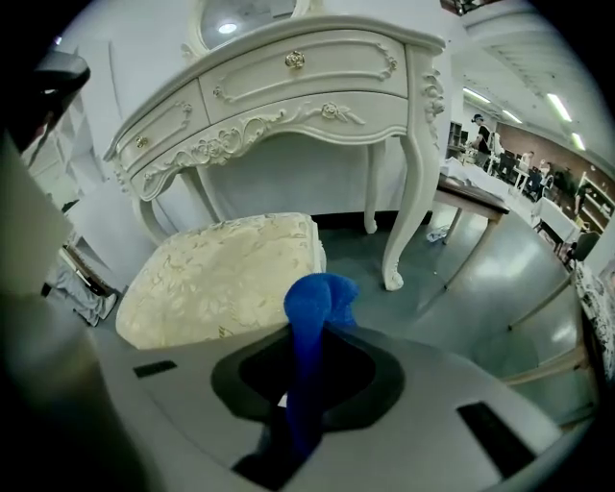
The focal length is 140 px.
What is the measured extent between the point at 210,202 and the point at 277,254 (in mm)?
822

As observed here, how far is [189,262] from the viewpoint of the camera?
6.64 inches

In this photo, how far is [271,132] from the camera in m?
0.223

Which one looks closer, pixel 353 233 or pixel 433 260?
pixel 433 260

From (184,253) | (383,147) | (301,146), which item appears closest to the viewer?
(184,253)

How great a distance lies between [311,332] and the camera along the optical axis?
3.68 inches

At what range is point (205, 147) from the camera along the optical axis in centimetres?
23.3

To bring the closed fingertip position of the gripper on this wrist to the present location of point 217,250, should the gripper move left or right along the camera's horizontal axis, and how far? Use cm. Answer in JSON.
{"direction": "left", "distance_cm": 12.3}

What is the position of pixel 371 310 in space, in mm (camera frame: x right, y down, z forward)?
(238, 243, 523)

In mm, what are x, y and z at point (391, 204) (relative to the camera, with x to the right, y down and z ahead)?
(466, -262, 756)

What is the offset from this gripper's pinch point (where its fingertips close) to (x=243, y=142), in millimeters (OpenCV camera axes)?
(-128, -267, 130)

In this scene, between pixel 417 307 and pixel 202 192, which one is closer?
pixel 417 307

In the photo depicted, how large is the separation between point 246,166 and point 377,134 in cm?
66.9

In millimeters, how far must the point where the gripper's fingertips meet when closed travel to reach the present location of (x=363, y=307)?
516

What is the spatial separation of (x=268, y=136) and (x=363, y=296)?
0.614m

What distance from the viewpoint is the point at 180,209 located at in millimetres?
825

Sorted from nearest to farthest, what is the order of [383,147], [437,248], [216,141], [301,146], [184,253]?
[184,253] < [216,141] < [383,147] < [301,146] < [437,248]

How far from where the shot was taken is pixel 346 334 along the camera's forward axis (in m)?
0.081

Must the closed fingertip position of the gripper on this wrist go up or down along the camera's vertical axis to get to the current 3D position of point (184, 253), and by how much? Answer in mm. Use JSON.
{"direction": "up", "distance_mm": 47}

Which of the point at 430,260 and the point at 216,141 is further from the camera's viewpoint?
the point at 430,260

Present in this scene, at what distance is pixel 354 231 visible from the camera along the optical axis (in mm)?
840

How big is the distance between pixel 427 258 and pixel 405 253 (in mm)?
115

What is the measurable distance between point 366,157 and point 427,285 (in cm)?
65.1

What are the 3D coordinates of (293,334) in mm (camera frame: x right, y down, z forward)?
(-12, 61, 94)

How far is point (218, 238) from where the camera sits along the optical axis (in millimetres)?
199

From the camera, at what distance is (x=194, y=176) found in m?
0.581

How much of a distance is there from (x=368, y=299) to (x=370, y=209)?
0.430 m
